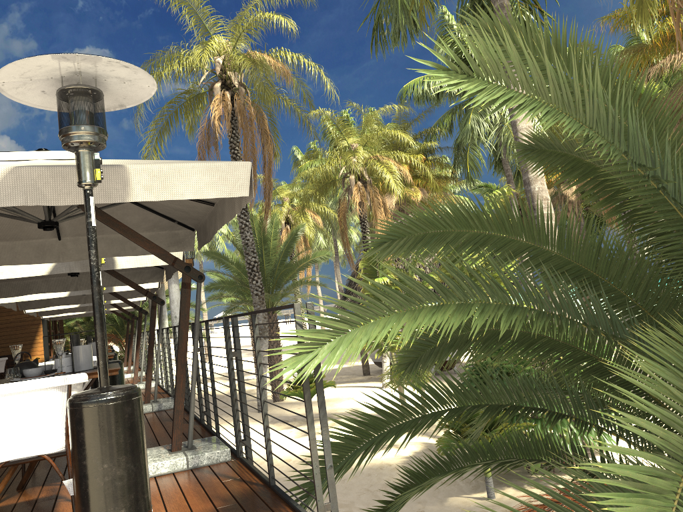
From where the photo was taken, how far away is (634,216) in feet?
12.4

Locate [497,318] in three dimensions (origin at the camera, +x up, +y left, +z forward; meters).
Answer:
(-0.31, -0.66, 2.50)

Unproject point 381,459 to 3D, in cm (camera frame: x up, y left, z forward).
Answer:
(-378, -71, 1042)

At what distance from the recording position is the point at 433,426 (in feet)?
41.5

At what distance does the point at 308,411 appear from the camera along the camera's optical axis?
8.43ft

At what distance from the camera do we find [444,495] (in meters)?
8.49

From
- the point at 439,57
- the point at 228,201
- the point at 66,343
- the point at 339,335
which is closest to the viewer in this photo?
the point at 439,57

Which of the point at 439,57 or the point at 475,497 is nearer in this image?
the point at 439,57

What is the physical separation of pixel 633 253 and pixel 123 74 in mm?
2846

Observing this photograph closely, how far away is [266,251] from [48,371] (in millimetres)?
15550

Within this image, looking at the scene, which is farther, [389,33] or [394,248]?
[389,33]

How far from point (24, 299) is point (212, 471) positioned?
6.43 metres

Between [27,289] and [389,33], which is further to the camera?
[389,33]

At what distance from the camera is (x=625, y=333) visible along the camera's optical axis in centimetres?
283

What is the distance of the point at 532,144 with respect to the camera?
15.2ft

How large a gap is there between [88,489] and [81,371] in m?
1.59

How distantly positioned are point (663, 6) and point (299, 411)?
14.3m

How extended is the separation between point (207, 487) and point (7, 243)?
3.00 meters

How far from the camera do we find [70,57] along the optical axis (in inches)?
99.4

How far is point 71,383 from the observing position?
3.05m

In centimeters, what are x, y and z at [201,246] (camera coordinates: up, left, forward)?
(-2, 131, 550)

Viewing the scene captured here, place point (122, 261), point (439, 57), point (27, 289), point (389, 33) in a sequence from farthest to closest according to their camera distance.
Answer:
point (389, 33) → point (27, 289) → point (122, 261) → point (439, 57)

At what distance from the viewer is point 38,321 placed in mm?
18207
